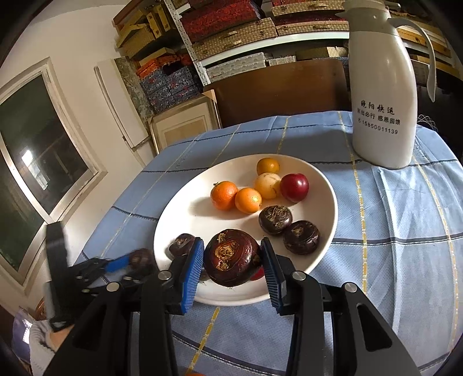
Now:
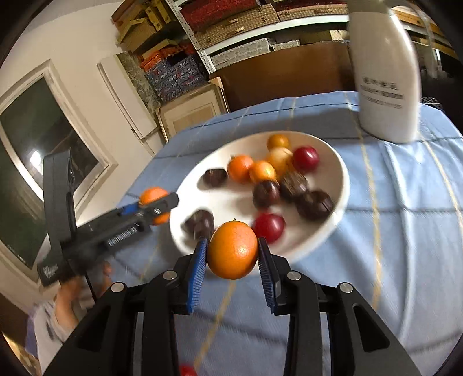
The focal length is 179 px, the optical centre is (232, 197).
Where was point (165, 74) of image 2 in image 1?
[160, 83]
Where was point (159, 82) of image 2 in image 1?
[153, 91]
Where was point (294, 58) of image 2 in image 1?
[289, 74]
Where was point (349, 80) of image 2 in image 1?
[344, 98]
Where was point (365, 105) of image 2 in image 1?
[361, 129]
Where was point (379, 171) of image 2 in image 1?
[371, 200]
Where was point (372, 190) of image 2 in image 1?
[362, 220]
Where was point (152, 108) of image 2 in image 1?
[144, 117]
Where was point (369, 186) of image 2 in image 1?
[359, 216]
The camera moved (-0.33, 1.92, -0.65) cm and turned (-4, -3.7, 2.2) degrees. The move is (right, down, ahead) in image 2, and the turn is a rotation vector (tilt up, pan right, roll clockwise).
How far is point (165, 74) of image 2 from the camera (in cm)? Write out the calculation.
In image 1: (160, 83)
Lens distortion: too large to triangulate
Depth: about 112.1 cm
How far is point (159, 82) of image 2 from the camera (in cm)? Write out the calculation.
In image 1: (153, 91)
Lens distortion: too large to triangulate
Depth: about 118.9 cm
